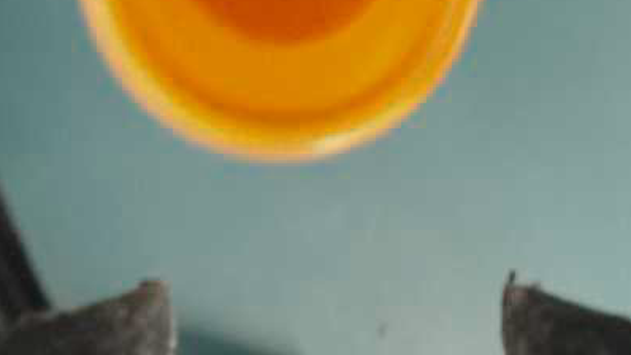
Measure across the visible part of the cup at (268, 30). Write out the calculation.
True size ≈ 5.8 cm
Edge pixels: (91, 30), (468, 30)
Size in pixels = 468 − 91 = 377 px
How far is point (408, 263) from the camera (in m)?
0.237
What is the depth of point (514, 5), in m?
0.218
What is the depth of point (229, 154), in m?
0.224
